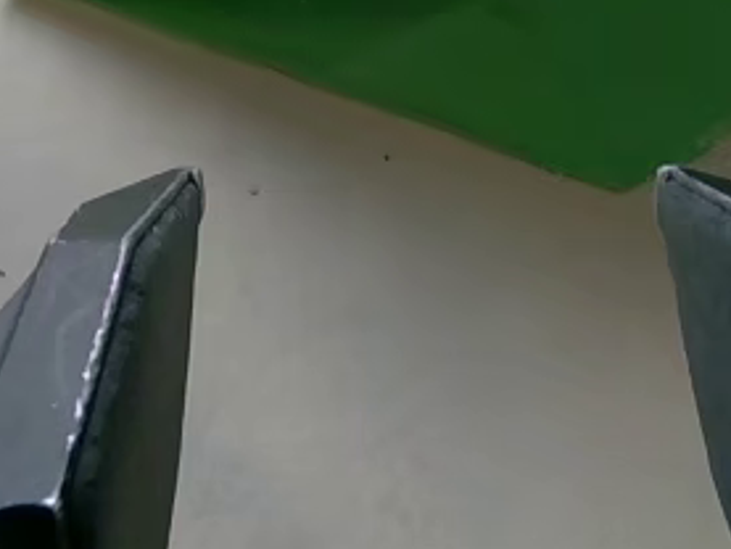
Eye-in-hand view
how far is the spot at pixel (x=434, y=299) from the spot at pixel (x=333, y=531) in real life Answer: Around 0.033 metres.
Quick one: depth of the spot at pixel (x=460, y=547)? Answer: Around 0.131 metres.
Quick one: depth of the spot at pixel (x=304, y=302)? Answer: Around 0.139 metres.
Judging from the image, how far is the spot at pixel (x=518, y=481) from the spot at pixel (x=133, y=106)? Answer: Around 0.073 metres.
